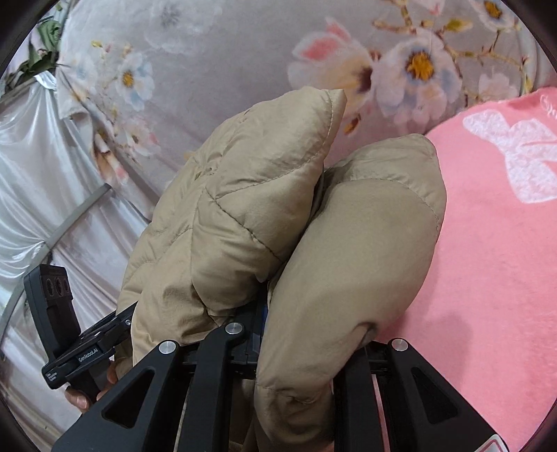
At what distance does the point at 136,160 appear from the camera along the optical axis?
0.579m

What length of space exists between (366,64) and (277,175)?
362 millimetres

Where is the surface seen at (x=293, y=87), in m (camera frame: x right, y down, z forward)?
(0.026, -0.267, 0.327)

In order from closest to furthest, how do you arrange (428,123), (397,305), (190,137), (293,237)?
1. (397,305)
2. (293,237)
3. (428,123)
4. (190,137)

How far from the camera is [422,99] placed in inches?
11.68

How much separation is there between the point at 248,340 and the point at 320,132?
0.086 m

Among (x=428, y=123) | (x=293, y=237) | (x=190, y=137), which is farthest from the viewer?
(x=190, y=137)

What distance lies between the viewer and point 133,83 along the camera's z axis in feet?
1.140

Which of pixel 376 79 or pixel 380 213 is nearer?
pixel 380 213

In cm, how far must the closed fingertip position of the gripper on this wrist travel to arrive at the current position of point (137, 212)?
75.1

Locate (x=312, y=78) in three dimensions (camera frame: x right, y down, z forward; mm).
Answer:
(57, -275, 307)

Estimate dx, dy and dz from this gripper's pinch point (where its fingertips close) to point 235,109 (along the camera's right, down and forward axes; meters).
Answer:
(-0.094, -0.296, 0.262)

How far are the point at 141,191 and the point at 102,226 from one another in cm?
18.8

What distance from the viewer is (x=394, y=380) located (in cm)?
5.3

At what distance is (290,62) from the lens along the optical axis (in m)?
0.288

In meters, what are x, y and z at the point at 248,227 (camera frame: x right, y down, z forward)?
(-0.012, -0.002, 0.079)

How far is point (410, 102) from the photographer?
1.008ft

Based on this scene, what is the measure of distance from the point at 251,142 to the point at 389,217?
0.213ft

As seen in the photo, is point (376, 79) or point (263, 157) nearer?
point (263, 157)

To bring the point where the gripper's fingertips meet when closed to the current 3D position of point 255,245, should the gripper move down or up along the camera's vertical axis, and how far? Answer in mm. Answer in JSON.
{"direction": "up", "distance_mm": 32}

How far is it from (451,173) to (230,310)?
340 millimetres

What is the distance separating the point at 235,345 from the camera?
73 mm

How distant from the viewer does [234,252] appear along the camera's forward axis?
7.9cm

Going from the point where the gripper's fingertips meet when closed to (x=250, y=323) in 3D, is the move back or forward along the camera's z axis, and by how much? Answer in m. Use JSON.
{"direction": "back", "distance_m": 0.045}

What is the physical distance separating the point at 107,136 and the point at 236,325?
797 mm

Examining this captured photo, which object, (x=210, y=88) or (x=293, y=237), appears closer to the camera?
(x=293, y=237)

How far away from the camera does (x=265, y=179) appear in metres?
0.080
